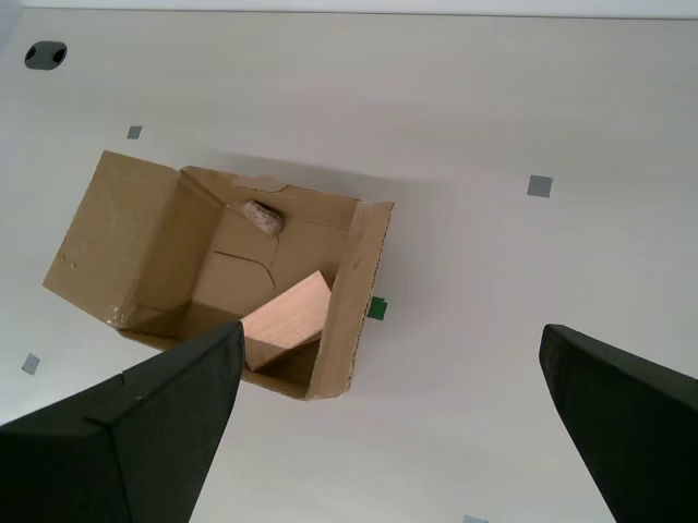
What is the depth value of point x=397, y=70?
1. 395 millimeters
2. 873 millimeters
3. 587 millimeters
3
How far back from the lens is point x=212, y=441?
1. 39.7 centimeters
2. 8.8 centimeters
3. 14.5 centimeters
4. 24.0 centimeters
2
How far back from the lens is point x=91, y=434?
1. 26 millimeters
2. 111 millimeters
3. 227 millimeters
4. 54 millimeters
4
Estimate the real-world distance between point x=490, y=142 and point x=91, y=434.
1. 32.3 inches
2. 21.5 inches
2
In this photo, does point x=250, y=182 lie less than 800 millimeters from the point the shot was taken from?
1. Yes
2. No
1
